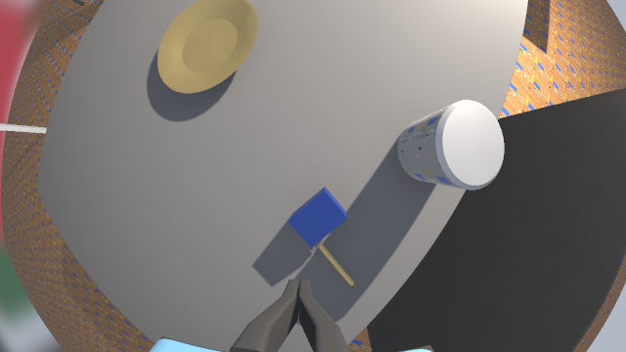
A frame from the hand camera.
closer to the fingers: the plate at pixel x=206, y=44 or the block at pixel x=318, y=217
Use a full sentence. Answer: The hand is nearer to either the plate at pixel x=206, y=44 or the block at pixel x=318, y=217, and that one is the block.
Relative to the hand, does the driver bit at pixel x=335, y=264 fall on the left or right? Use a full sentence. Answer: The driver bit at pixel x=335, y=264 is positioned to the gripper's right.
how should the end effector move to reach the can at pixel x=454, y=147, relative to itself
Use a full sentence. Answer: Relative to the gripper's fingertips, the can at pixel x=454, y=147 is positioned 115 millimeters right, 89 millimeters up and 35 millimeters forward.
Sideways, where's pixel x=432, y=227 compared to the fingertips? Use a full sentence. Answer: Seen from the wrist camera, pixel x=432, y=227 is offset from the fingertips by 160 millimeters right.
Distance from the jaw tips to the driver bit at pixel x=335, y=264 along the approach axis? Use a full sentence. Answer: The forward offset of the driver bit at pixel x=335, y=264 from the gripper's fingertips along the gripper's axis is 139 millimeters.
